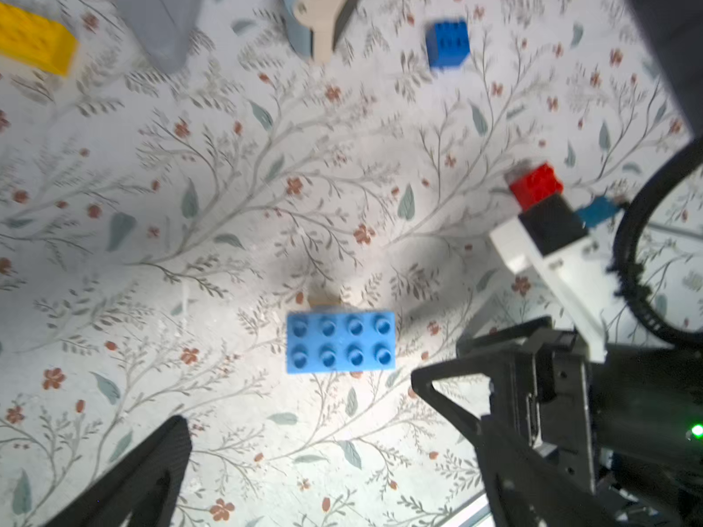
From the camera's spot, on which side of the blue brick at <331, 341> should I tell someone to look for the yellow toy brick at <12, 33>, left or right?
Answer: left
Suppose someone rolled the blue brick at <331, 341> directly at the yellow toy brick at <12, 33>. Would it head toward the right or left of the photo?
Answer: left
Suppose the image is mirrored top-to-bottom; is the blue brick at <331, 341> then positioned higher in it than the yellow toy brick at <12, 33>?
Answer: yes
